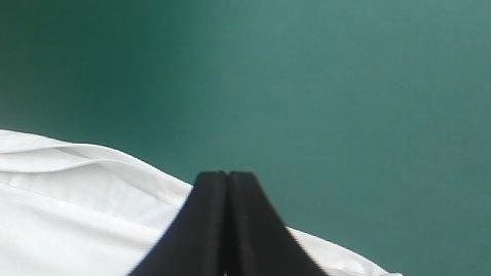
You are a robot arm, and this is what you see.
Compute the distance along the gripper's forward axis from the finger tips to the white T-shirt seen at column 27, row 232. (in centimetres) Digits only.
26.5
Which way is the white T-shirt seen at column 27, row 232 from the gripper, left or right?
left
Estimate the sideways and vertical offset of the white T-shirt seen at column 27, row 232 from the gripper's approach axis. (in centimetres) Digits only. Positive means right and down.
-17.1, 21.3
